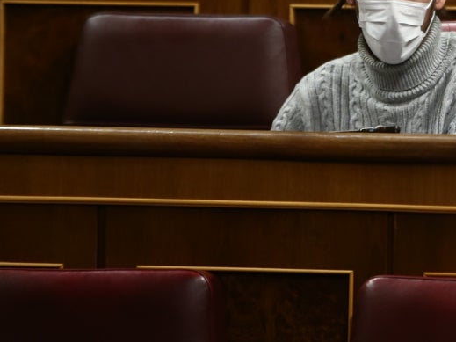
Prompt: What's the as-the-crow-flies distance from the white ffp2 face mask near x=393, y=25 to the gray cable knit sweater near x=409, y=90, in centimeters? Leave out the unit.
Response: 13.7

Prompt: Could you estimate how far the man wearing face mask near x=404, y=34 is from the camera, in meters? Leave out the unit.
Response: 3.695

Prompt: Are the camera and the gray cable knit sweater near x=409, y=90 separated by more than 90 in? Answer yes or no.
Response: yes

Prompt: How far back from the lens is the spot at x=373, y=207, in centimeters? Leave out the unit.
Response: 329.4

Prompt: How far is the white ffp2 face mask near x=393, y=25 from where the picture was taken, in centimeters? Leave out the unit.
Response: 369.3

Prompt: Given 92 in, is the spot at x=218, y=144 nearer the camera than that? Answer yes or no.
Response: no

